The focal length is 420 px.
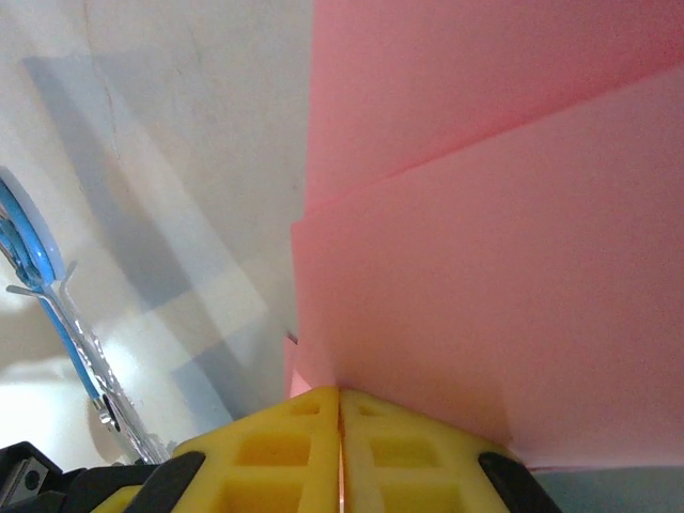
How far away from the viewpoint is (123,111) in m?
0.111

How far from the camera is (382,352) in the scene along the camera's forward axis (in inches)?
3.04

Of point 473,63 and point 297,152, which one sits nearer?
point 473,63

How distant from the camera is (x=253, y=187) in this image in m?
0.083

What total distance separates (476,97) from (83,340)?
46.9 cm

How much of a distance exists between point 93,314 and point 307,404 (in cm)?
28.3

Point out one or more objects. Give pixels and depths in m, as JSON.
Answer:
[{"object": "part-folded pink paper", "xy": [481, 267], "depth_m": 0.054}]

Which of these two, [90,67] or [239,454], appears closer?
[239,454]

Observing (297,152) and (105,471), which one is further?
(105,471)

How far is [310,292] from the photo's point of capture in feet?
0.278

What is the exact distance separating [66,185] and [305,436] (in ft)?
0.590

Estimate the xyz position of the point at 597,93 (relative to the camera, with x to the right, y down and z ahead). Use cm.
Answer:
(2.3, -1.5, 3.8)

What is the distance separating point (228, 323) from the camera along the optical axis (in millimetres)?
124

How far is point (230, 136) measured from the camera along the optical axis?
0.266ft

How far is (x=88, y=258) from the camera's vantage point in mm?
227

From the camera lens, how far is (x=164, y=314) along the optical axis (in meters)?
0.170

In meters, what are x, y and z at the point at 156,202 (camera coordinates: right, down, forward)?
(-0.054, -0.016, 0.122)

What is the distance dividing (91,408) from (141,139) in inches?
28.53
